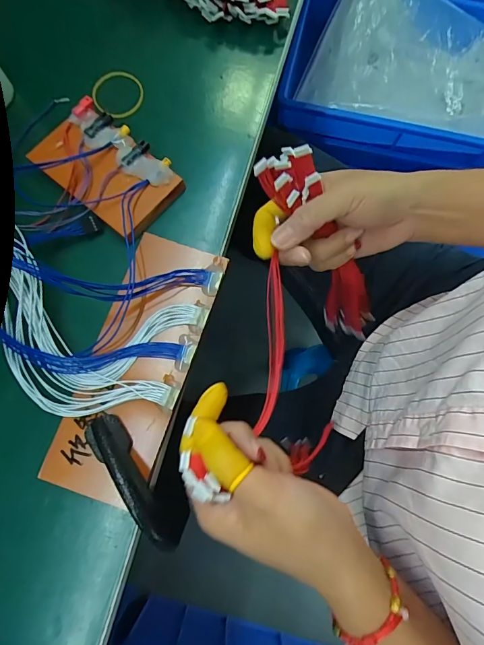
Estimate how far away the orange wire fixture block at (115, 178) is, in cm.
32.6
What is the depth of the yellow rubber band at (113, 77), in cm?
35.8
